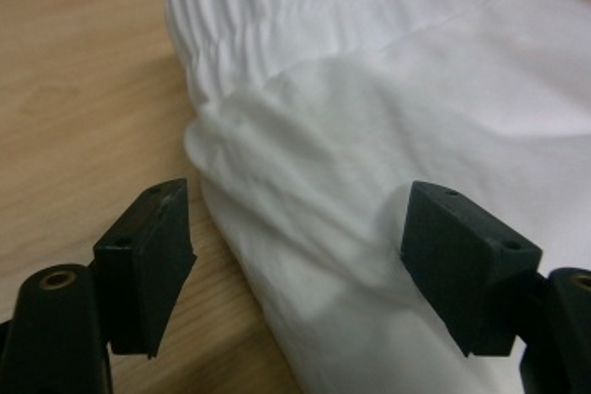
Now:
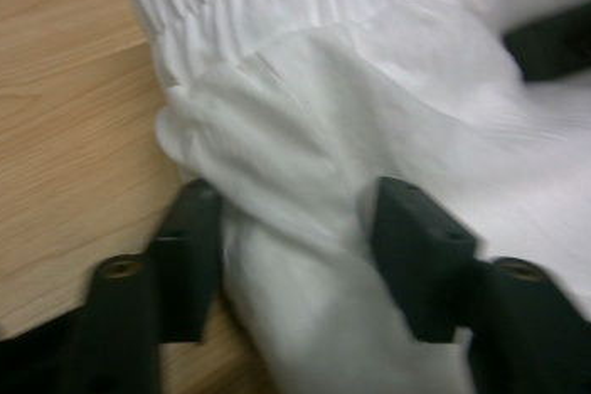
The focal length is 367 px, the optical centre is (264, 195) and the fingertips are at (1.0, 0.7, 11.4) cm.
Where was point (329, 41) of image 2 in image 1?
[348, 65]
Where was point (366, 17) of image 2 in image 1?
[382, 46]
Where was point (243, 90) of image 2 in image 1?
[267, 108]
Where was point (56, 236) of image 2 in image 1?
[99, 220]
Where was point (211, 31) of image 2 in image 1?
[240, 55]
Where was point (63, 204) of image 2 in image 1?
[103, 191]
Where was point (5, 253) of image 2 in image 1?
[53, 232]
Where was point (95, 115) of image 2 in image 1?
[130, 110]
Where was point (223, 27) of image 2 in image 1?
[251, 52]
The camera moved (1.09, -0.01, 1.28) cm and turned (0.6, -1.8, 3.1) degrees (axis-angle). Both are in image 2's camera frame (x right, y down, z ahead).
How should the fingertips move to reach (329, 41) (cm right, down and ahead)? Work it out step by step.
Same point in image 1: (348, 65)
Lens distortion: small
With the camera's turn undone = (348, 65) rotated by (-0.6, 1.8, -3.1) degrees = (353, 64)
Shift in x = 353 - 329 = 24 px
Pixels from centre = 353 - 264 = 89 px
Depth = (focal length * move right - pixels from centre * move ahead) / shift = (367 * 1.09 - 89 * 1.28) / 24 = (400.03 - 113.92) / 24 = 286.11 / 24 = 11.9 cm
Right of the camera = (x - centre x) * depth / focal length = (329 - 264) * 11.9 / 367 = 2.1 cm
Down from the camera = (y - centre y) * depth / focal length = (41 - 195) * 11.9 / 367 = -5.0 cm
From the fingertips = (right, down, depth) - fingertips = (2.1, -5.0, 11.9) - (1.0, 0.7, 11.4) = (1.1, -5.7, 0.5) cm
Between the fingers? no
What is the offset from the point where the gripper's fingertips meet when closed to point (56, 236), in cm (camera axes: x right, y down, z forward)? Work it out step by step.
Same point in image 1: (99, 220)
Lens distortion: small
With the camera's turn undone = (99, 220) rotated by (-0.6, 1.8, -3.1) degrees = (114, 232)
Shift in x = 114 - 56 = 58 px
Pixels from centre = 114 - 264 = -150 px
Depth = (focal length * move right - pixels from centre * move ahead) / shift = (367 * 1.09 - (-150) * 1.28) / 58 = (400.03 - (-192)) / 58 = 592.03 / 58 = 10.2 cm
Right of the camera = (x - centre x) * depth / focal length = (56 - 264) * 10.2 / 367 = -5.8 cm
Down from the camera = (y - centre y) * depth / focal length = (236 - 195) * 10.2 / 367 = 1.1 cm
From the fingertips = (right, down, depth) - fingertips = (-5.8, 1.1, 10.2) - (1.0, 0.7, 11.4) = (-6.8, 0.4, -1.2) cm
Between the fingers? no
